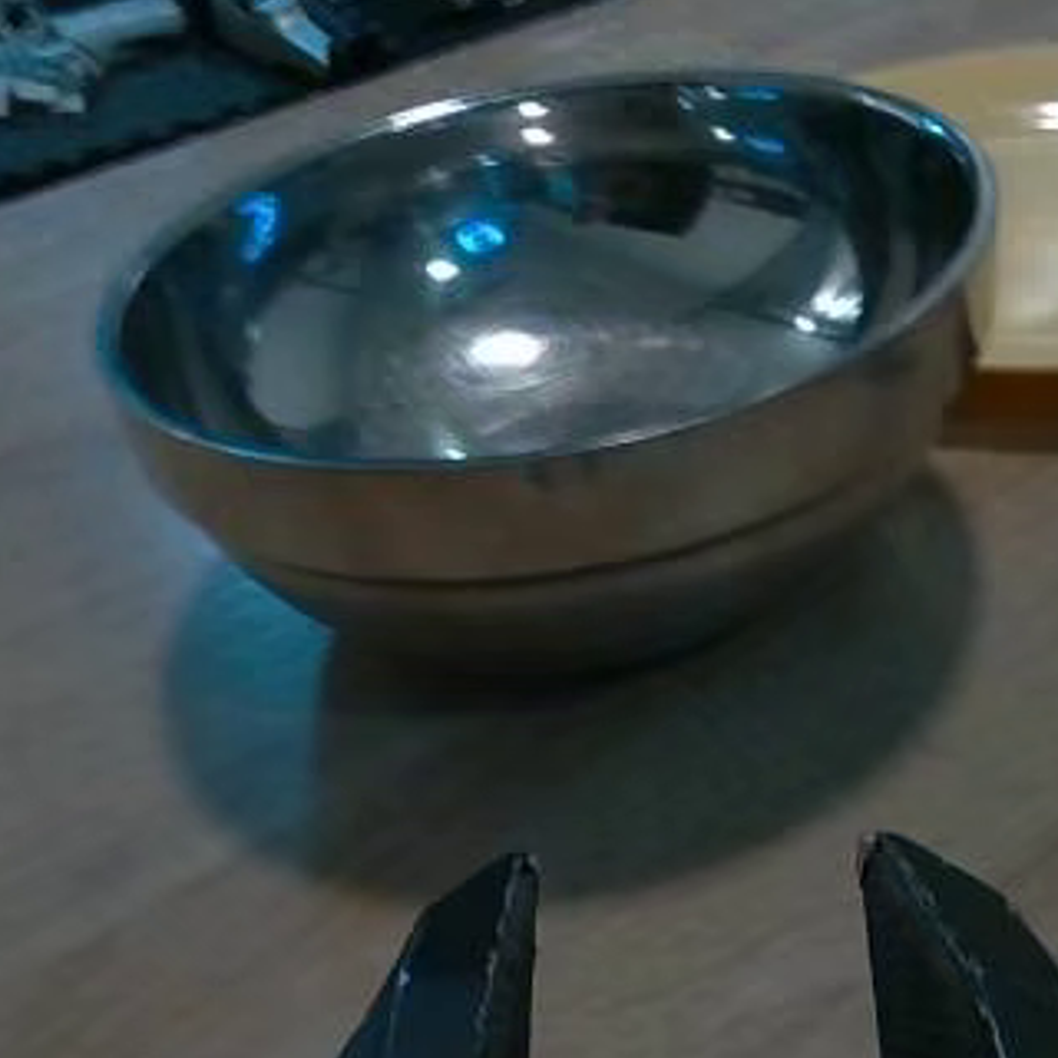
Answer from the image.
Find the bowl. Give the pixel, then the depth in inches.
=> (553, 342), 11.1 inches
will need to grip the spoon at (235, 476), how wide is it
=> Can't see any spoon
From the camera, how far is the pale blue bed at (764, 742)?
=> Not found
